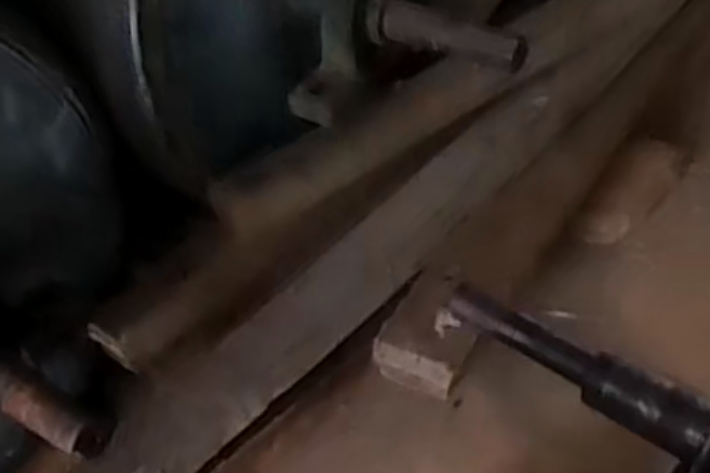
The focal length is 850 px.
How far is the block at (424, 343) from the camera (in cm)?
102.6
